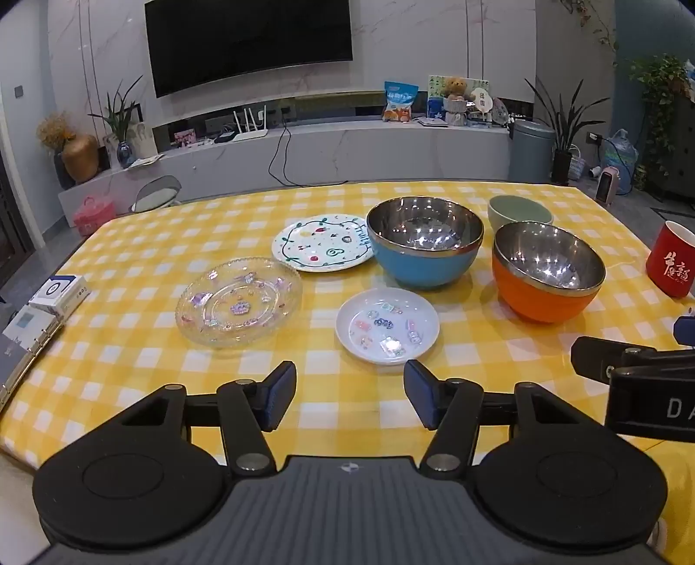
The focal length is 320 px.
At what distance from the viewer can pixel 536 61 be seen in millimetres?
1344

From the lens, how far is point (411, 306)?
30.7cm

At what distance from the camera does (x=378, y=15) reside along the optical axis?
1.261 meters

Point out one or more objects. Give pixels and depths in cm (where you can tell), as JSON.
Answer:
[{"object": "snack bag", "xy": [400, 101], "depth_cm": 154.7}, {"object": "big dark TV", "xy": [247, 41], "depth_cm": 126.7}, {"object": "router", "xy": [249, 128], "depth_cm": 160.0}, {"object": "ring binder", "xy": [21, 347]}, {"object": "small white box", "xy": [59, 296]}, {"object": "water jug", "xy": [619, 158]}]

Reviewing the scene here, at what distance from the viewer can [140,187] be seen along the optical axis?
1.590 metres

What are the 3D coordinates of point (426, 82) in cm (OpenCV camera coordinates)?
(43.1, -116.3, 150.7)

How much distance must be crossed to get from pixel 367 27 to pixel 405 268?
171.3 cm

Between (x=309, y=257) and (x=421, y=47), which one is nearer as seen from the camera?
(x=309, y=257)

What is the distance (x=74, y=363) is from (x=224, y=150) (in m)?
1.531

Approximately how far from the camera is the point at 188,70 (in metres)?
1.324

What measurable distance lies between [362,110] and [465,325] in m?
1.696

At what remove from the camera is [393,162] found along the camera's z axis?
1.586 meters

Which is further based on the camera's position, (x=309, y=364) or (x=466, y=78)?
(x=466, y=78)

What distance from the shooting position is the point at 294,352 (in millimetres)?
280

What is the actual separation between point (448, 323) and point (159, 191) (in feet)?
4.686

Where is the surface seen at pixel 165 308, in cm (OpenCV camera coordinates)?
(-21.5, 2.1, 33.7)

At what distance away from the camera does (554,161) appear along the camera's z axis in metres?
1.549

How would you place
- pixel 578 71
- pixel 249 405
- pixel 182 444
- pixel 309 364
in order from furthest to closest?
1. pixel 578 71
2. pixel 309 364
3. pixel 249 405
4. pixel 182 444
